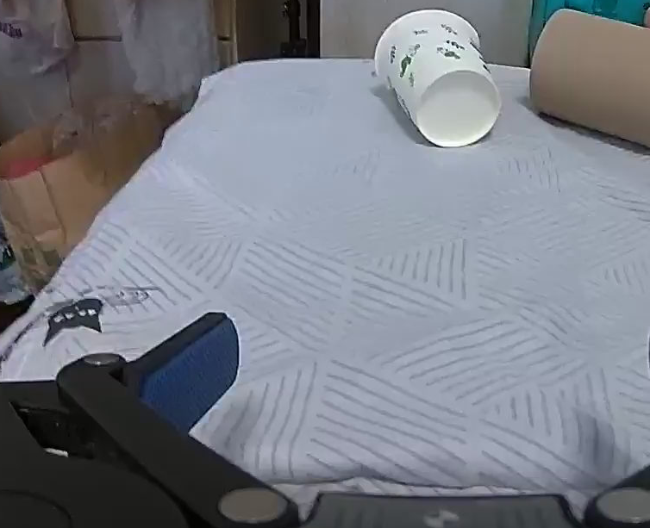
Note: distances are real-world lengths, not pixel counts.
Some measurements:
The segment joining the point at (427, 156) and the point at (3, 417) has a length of 31.5 cm.
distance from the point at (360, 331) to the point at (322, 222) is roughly 8.1 cm
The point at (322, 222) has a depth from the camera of 30.5 cm.
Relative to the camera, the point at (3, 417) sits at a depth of 8.0 cm.
